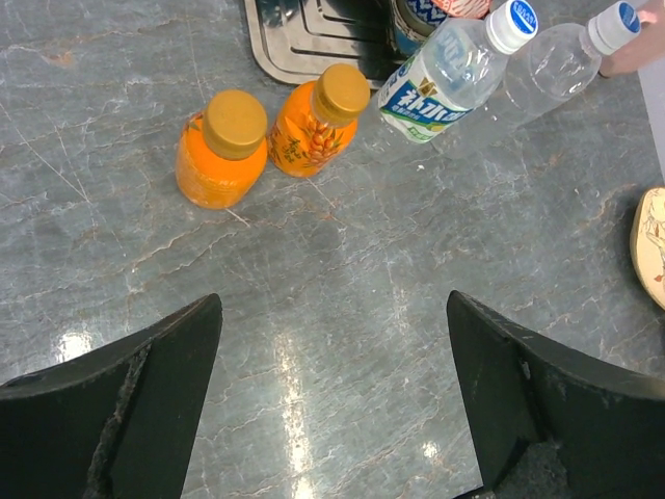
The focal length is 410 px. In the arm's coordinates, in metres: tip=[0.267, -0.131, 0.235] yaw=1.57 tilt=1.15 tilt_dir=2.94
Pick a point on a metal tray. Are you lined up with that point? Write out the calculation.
Metal tray: at (298, 36)
Spot straight below the gripper: (230, 326)
Offset right in the picture ≈ 0.049 m
Offset up in the picture ≈ 0.299 m
Picture right, in the arm's axes = (cos(yaw), sin(yaw)) = (cos(1.57), sin(1.57)) = (0.001, 1.000)
Picture up, in the arm's axes = (-sin(yaw), cos(yaw)) = (-1.000, 0.001)
Move = offset right × picture right + offset up × picture up = 0.049 × (0.001, 1.000) + 0.299 × (-1.000, 0.001) = (-0.299, 0.049) m
Goal = tip + move = (0.267, -0.131) + (-0.299, 0.049) = (-0.032, -0.082) m
Distance to move = √((-0.299)² + 0.049²) = 0.303 m
Lined up (within 0.02 m)? 0.303 ≥ 0.02, so no
